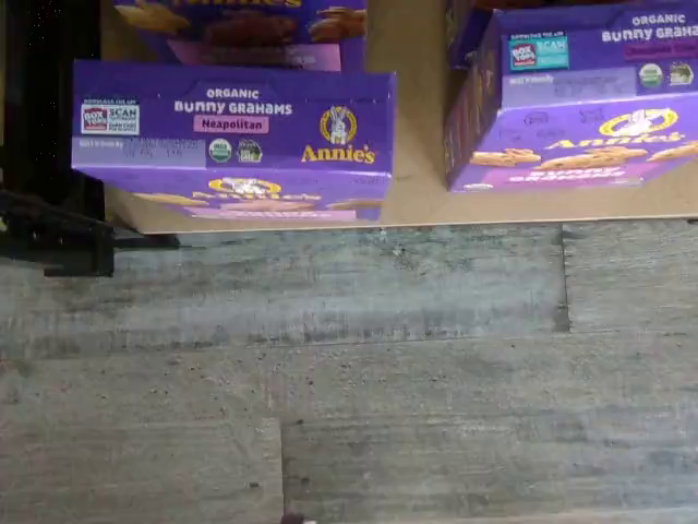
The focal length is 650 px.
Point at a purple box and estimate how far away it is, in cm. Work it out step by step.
Location: (207, 141)
Endpoints: (74, 136), (393, 149)
Size in the image = √((393 − 74)² + (149 − 136)²) = 319 px
Real size ≈ 13.5 cm
Depth = focal length × real size / size in the image = 650 × 13.5 / 319 = 27.5 cm
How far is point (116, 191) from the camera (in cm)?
48.1
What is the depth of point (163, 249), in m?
0.548
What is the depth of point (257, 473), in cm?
53.7
